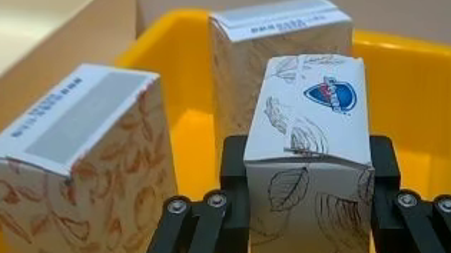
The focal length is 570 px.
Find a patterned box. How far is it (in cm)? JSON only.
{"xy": [79, 182], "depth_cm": 17.0}
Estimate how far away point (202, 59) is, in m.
0.347
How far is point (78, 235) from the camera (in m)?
0.175
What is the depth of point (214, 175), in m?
0.316
